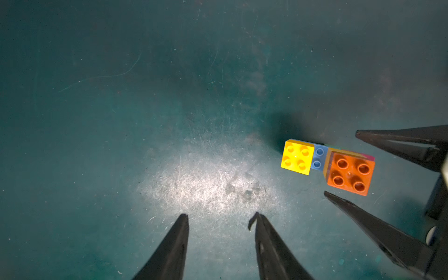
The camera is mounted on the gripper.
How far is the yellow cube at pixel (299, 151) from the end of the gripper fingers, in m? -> The yellow cube at pixel (299, 151) lies roughly 0.133 m from the fingertips.
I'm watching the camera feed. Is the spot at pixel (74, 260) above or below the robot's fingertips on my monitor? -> In the picture, the spot at pixel (74, 260) is below the robot's fingertips.
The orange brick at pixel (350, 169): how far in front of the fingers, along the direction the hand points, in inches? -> Measured along the approach axis, the fingertips are short of the orange brick at pixel (350, 169) by 2.4 in.
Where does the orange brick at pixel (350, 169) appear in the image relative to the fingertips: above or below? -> In the image, the orange brick at pixel (350, 169) is above the fingertips.
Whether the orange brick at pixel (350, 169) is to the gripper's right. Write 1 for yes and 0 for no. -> 1
